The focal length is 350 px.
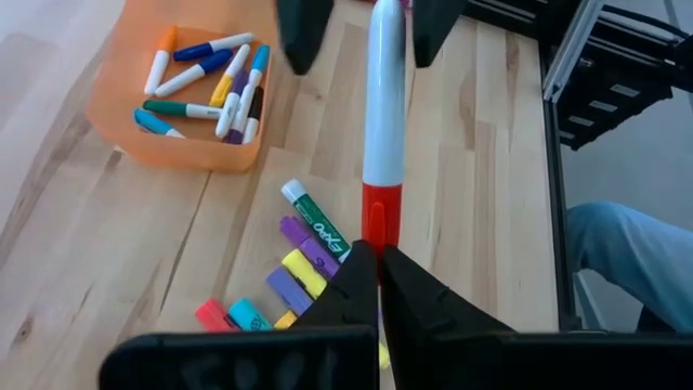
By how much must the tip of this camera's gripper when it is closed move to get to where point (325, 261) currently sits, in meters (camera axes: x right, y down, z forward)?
(-0.031, 0.036, 0.199)

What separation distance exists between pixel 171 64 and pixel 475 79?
0.36 m

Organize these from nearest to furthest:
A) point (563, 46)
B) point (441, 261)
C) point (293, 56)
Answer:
point (293, 56), point (441, 261), point (563, 46)

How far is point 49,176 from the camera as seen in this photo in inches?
11.57

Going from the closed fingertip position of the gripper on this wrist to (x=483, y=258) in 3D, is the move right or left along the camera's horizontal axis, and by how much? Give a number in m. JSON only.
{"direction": "right", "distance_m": 0.130}

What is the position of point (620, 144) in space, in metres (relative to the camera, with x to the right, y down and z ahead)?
(1.127, -0.224, 1.440)

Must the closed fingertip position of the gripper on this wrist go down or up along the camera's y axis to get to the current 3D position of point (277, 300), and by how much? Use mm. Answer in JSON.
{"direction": "down", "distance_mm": 69}

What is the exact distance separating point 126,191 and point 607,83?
659 mm

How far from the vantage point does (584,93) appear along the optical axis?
555mm

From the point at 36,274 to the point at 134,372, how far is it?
318 mm

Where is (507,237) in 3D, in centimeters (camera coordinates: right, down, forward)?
(17.2, 4.3, 38.1)

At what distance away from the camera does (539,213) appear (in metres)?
0.40

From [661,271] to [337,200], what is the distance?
65.4cm

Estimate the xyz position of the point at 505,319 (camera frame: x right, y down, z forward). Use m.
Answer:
(0.154, 0.119, 0.345)

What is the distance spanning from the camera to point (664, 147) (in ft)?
4.93

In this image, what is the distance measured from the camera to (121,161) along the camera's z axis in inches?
12.32

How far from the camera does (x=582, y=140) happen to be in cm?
64.1

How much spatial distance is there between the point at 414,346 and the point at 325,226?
25.2 cm

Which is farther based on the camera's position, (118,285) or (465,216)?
(465,216)

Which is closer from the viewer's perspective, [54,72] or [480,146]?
[54,72]

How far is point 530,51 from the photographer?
1.664 ft

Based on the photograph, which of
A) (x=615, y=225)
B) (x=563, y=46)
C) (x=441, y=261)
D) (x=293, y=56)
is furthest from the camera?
(x=615, y=225)

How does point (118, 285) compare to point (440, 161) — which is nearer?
point (118, 285)

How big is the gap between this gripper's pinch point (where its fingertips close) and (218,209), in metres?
0.25

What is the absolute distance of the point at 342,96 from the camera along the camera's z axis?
1.305 feet

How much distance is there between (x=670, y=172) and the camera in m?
1.44

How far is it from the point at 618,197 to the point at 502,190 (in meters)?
1.23
